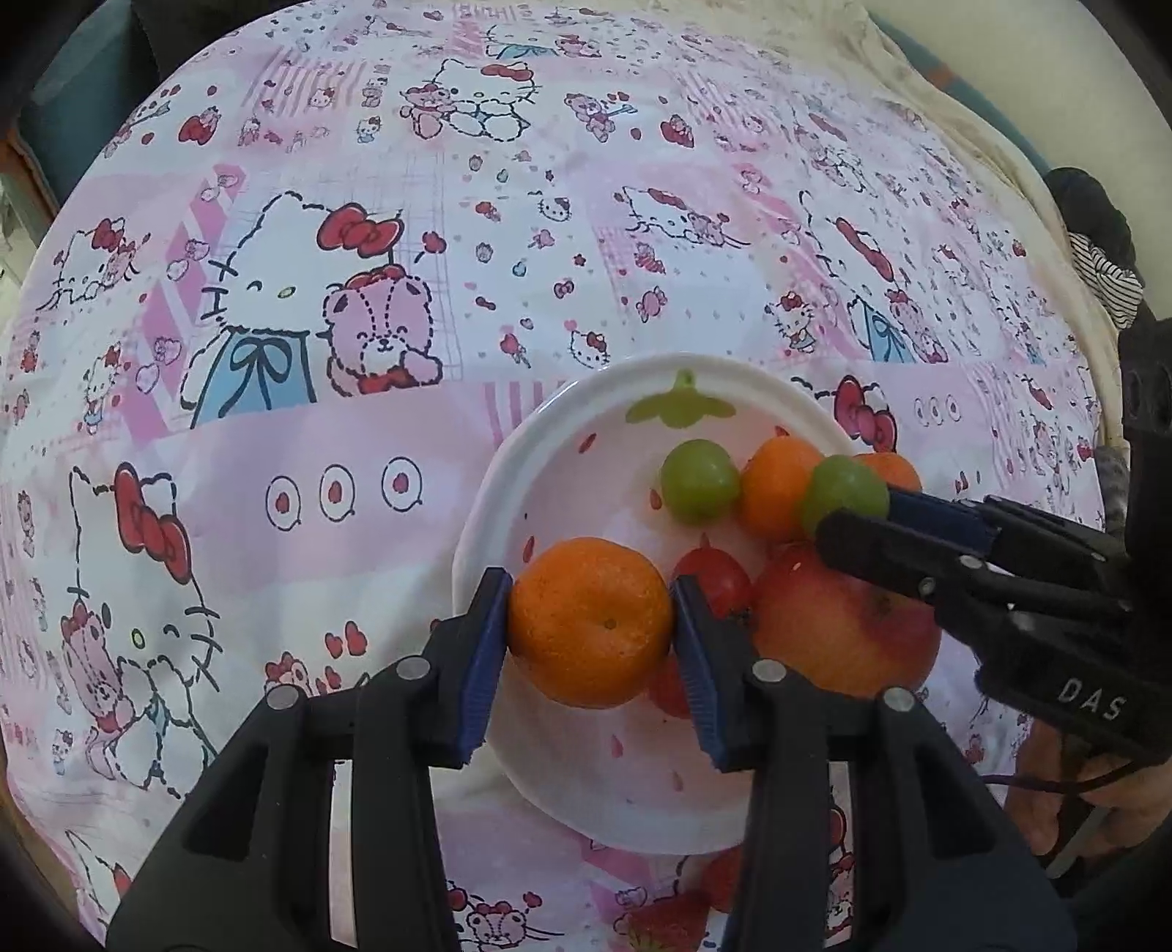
To fit around the mandarin located at (590, 621), the fingers should spread 3.9 cm.
The 3D distance between the plate located at (513, 469) and the mandarin located at (590, 621) comes to 6.5 cm.
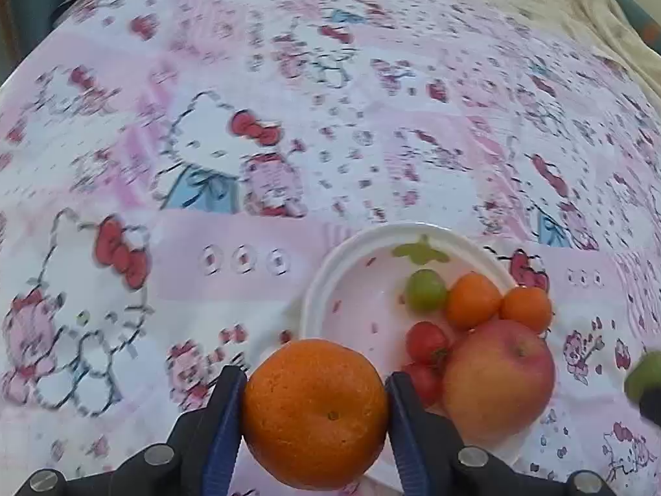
The 3D distance between the pink cartoon-cat cloth located at (196, 175) and the white plate located at (351, 259) comes to 12.4 cm.
